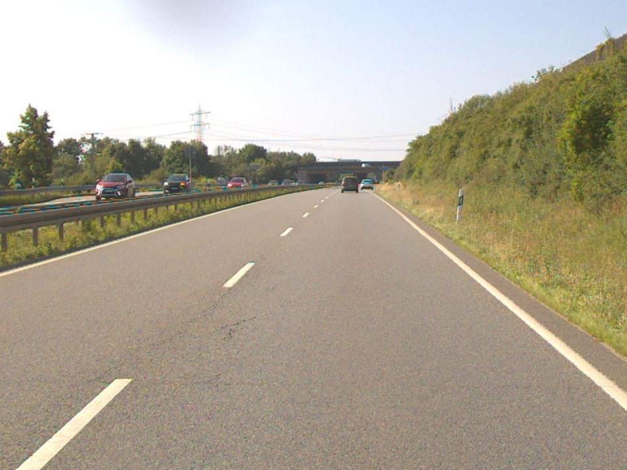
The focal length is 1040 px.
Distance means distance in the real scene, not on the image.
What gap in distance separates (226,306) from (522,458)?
6778 mm

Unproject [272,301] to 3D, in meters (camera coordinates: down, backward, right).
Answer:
(0.76, -12.66, -0.49)

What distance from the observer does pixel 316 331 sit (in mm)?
10372

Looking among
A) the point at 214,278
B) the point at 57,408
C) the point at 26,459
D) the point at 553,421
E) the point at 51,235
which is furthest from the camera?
the point at 51,235

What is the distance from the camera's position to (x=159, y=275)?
52.0 ft

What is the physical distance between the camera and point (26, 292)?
550 inches

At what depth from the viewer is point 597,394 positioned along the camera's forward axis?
23.7 ft

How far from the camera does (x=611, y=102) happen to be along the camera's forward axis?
27158 mm

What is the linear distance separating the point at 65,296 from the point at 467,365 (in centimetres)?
663

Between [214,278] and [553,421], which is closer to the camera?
[553,421]

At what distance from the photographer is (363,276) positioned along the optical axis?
15.7 meters

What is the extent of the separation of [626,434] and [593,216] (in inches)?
791

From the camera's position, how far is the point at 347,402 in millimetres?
7061

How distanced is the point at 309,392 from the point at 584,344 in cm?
317

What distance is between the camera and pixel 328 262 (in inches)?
720

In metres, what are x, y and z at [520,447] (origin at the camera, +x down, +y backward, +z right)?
(1.14, -5.89, 1.17)

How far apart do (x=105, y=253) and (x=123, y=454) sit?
1490 cm

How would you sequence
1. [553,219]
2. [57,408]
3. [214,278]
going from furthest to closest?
1. [553,219]
2. [214,278]
3. [57,408]

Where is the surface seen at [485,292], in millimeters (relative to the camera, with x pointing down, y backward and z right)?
(717, -13709, 2271)

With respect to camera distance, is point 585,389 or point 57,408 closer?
point 57,408

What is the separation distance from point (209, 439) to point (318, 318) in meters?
5.02

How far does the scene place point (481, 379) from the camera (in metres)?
7.89

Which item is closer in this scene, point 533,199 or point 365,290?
point 365,290
